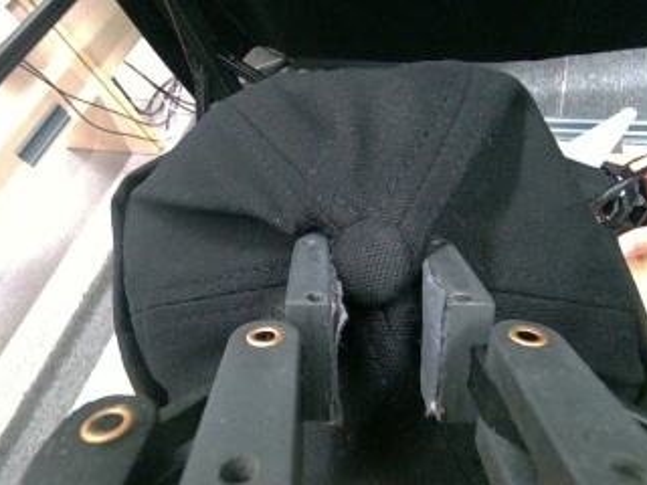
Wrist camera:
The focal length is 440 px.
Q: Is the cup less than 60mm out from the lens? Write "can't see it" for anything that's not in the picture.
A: can't see it
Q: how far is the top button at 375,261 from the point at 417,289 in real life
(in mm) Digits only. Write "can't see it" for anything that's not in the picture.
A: 13
